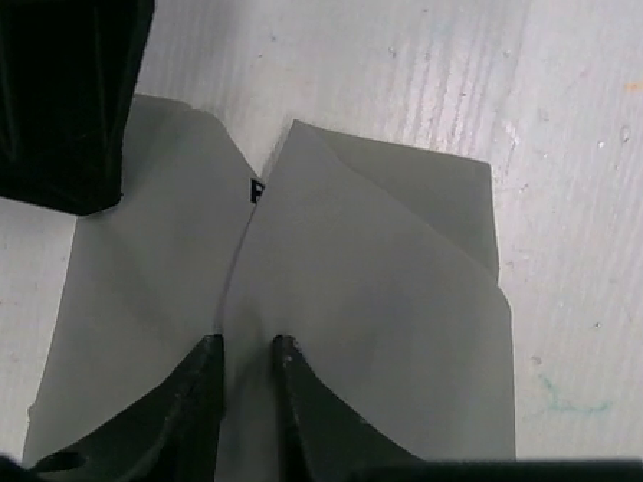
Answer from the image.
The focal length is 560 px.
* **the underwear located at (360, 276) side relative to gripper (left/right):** right
